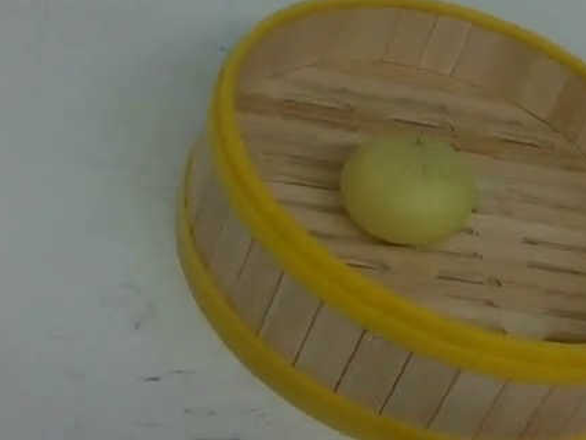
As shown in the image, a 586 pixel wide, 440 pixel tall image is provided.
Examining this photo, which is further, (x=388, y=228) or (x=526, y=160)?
(x=526, y=160)

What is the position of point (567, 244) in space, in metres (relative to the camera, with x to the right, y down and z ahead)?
(0.122, 0.011, 0.544)

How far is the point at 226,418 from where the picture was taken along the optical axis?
1.500 feet

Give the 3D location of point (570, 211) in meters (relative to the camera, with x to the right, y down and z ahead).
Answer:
(0.127, -0.004, 0.562)

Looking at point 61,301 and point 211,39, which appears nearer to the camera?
point 61,301

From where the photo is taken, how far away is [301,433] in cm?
46.3

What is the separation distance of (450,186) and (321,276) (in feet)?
0.290

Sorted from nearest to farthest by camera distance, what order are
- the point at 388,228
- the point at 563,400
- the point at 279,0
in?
1. the point at 563,400
2. the point at 388,228
3. the point at 279,0

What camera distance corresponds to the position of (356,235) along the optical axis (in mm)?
504

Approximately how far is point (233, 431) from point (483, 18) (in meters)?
0.253

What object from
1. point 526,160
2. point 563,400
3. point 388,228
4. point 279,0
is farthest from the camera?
point 279,0

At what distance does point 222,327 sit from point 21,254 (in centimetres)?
8.2

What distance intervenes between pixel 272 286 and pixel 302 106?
129 millimetres

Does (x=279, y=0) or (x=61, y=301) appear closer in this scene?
(x=61, y=301)

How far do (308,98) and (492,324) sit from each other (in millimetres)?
139

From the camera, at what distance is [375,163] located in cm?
49.9

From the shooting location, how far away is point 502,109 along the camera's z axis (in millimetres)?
604

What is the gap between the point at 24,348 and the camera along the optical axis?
45.2cm

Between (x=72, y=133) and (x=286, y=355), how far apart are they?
5.90 inches

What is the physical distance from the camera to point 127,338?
0.470 metres

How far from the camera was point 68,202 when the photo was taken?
1.677 ft

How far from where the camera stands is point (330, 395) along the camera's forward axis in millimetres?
461

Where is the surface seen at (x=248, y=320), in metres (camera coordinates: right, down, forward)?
(-0.016, 0.038, 0.467)
